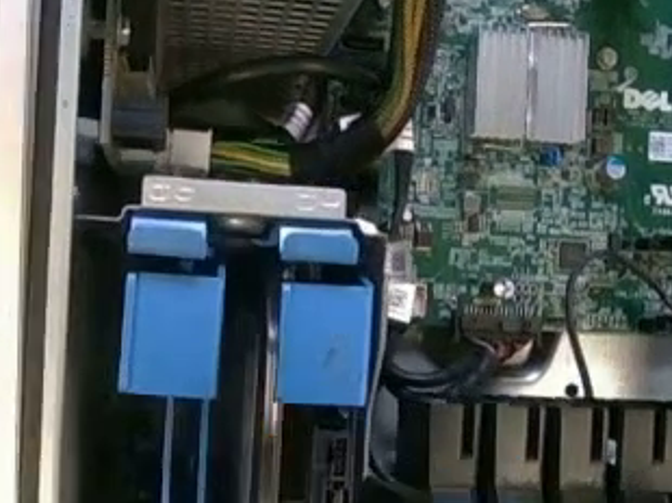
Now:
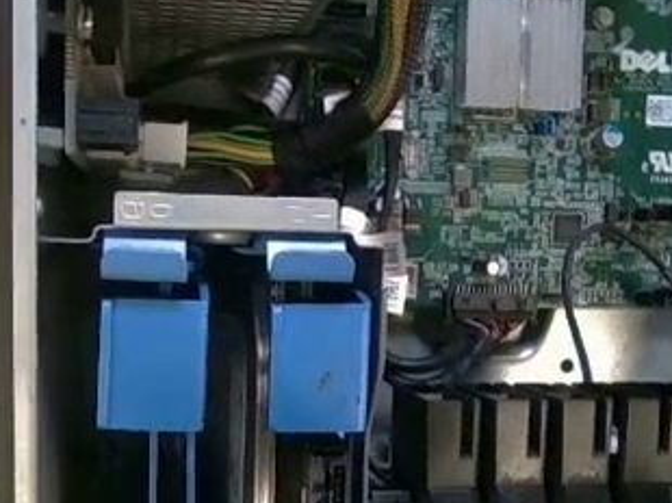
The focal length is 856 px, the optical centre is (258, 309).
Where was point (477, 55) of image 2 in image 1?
[487, 89]
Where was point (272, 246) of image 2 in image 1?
[284, 230]
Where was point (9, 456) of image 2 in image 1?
[38, 405]
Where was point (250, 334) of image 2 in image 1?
[262, 321]
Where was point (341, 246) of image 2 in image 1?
[348, 232]
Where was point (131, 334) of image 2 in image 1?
[152, 305]
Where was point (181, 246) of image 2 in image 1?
[201, 227]
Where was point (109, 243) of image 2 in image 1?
[136, 221]
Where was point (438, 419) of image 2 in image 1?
[440, 420]
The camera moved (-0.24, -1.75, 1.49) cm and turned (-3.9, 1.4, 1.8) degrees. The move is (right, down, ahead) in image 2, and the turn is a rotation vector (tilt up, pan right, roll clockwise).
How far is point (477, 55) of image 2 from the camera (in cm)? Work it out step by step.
Match in image 1: (487, 89)
Lens distortion: small
With the camera's turn undone = (487, 89) rotated by (3.9, -1.4, -1.8) degrees = (461, 20)
Shift in y = 20 - 55 = -35 px
Pixels from centre = 20 - 309 = -289 px
Depth = (focal length * move down - pixels from centre * move ahead) / shift = (856 * (-1.75) - (-289) * 1.49) / (-35) = (-1498 - (-430.61)) / (-35) = -1067.39 / (-35) = 30.5 cm
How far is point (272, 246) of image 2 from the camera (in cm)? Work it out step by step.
Match in image 1: (284, 230)
Lens distortion: small
With the camera's turn undone = (284, 230) rotated by (3.9, -1.4, -1.8) degrees = (260, 170)
Shift in y = 170 - 246 = -76 px
Pixels from centre = 170 - 309 = -139 px
Depth = (focal length * move down - pixels from centre * move ahead) / shift = (856 * (-1.75) - (-139) * 1.49) / (-76) = (-1498 - (-207.11)) / (-76) = -1290.89 / (-76) = 17.0 cm
